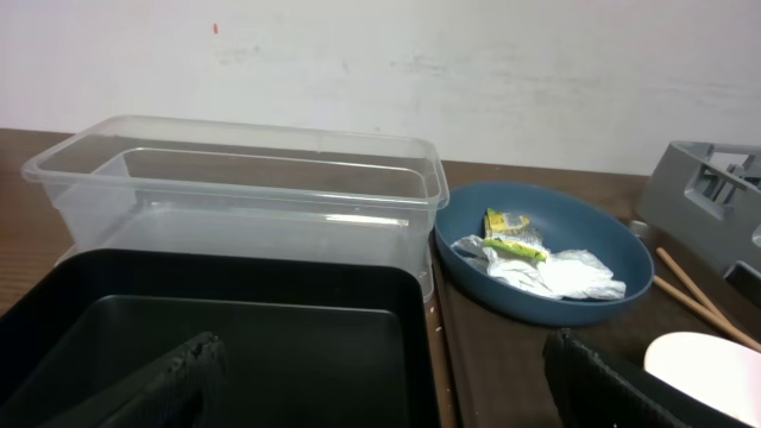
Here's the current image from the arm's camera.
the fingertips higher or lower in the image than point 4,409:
Higher.
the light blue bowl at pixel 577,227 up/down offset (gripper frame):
127 mm down.
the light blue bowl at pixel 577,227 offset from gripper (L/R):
214 mm to the right.
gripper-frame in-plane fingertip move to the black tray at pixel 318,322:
52 mm to the left, 142 mm down.
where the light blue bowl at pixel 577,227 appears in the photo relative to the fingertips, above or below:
Above.
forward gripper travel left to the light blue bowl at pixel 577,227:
304 mm.
